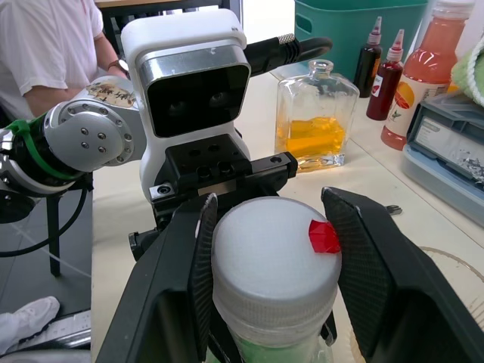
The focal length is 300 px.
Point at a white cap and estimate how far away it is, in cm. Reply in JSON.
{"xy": [274, 286], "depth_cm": 7.3}
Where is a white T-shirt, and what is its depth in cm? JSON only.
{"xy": [48, 35], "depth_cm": 76.8}
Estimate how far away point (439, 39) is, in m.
0.37
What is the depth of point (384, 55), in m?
0.59
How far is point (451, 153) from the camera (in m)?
0.35
